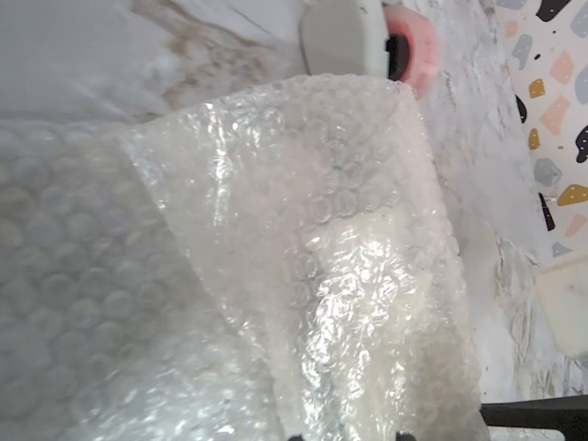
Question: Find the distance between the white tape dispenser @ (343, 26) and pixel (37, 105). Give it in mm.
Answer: Straight line: 143 mm.

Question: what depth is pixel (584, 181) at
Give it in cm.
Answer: Its depth is about 40.4 cm.

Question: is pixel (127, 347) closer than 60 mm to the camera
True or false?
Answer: false

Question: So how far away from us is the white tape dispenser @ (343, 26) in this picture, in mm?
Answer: Roughly 199 mm.

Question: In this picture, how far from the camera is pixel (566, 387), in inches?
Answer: Somewhere near 13.9 in.

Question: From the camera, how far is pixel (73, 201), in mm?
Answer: 145 mm.

